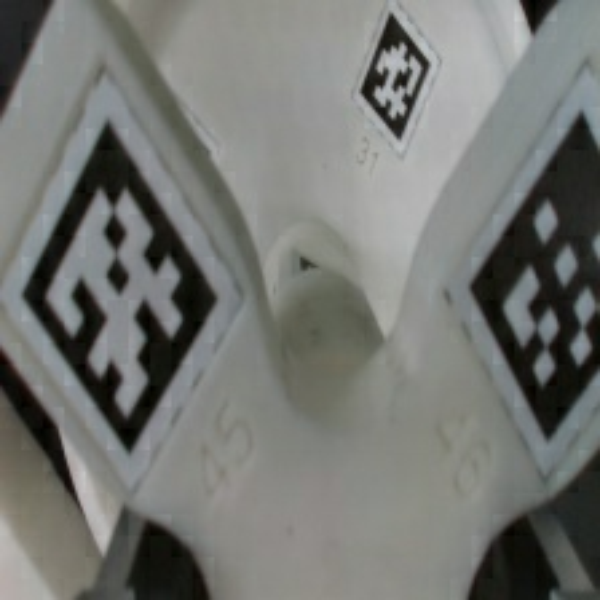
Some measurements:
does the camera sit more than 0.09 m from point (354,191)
Yep
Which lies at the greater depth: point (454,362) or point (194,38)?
Point (194,38).
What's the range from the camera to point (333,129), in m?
Close to 0.168 m.
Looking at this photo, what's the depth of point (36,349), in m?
Point (36,349) sits about 0.059 m away.
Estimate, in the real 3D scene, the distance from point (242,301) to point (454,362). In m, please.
About 0.031 m apart.
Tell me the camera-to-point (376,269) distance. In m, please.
Around 0.169 m.
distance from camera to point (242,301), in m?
Somewhere near 0.061 m.
